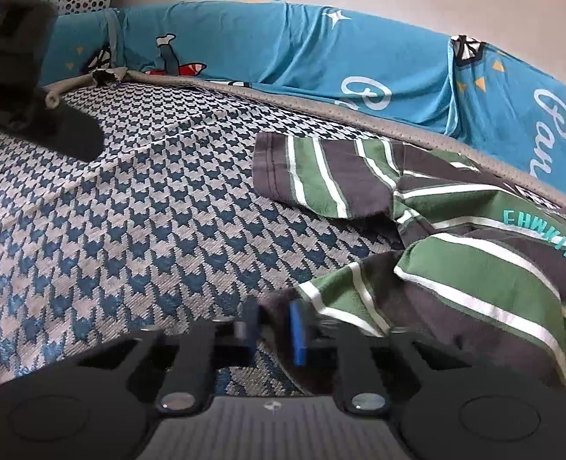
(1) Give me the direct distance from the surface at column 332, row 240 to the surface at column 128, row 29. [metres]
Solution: 0.670 metres
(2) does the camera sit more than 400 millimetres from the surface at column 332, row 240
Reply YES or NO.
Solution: NO
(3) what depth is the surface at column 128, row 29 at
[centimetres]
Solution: 55.6 centimetres
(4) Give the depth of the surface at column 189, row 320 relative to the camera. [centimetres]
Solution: 15.9 centimetres
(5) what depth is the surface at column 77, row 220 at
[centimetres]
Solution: 20.7 centimetres
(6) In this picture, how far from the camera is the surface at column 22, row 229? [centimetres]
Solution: 18.8 centimetres
